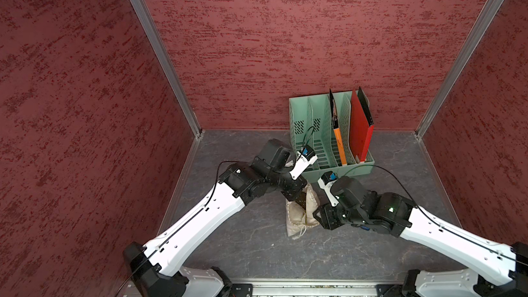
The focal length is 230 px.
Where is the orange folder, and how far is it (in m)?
(333, 104), 0.902 m
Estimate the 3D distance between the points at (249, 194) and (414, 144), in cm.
99.7
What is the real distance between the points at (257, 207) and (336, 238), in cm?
33.8
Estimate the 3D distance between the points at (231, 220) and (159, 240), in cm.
52.1
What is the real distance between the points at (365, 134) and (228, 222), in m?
0.628
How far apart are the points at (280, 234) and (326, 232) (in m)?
0.174
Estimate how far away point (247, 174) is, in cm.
48.6
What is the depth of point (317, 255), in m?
0.843
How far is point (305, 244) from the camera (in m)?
0.865
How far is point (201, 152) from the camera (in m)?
1.157
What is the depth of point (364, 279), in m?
0.800
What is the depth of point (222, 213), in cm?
45.3
